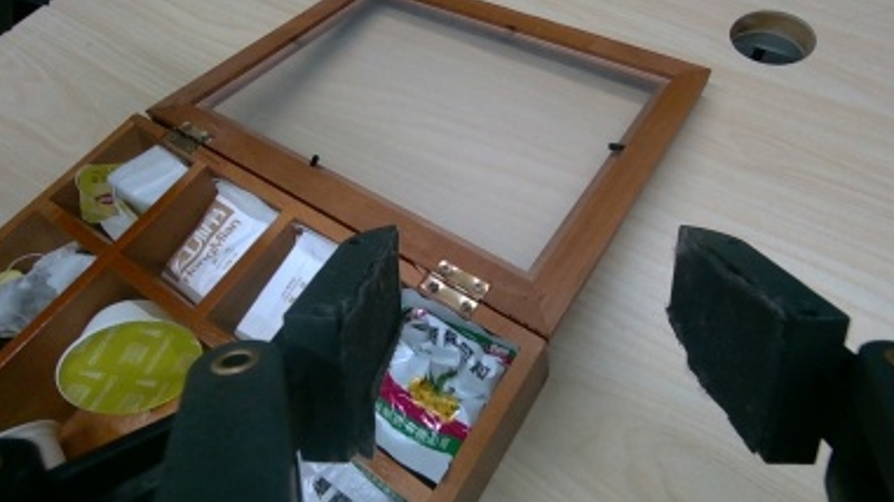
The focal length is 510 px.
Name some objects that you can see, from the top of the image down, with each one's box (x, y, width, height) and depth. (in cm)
white sachet: [108, 145, 80, 68]; 26.0 cm
yellow green tea bag: [75, 164, 45, 61]; 26.9 cm
white sachet: [164, 181, 113, 122]; 25.3 cm
white sachet: [235, 228, 103, 112]; 22.9 cm

